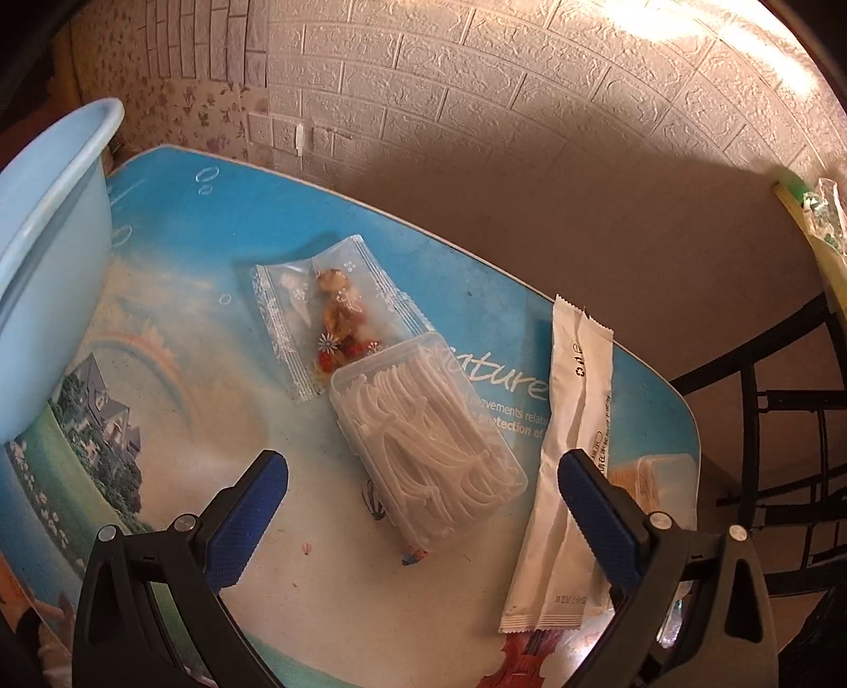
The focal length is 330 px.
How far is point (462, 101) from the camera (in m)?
0.388
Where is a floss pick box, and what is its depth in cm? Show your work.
Location: (424, 440)
Opposite edges: (367, 472), (483, 404)
Size in pixels = √((483 − 367)² + (472 − 404)²) = 134 px
True size ≈ 5.4 cm
Depth = focal length × true size / size in pixels = 330 × 5.4 / 134 = 13.3 cm
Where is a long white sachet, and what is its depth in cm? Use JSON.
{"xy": [554, 524], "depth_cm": 12.9}
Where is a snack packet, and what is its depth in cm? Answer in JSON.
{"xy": [329, 313], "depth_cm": 14.6}
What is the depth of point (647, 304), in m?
0.526
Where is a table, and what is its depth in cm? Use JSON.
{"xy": [175, 328], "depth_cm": 13.2}
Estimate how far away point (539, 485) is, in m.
0.136
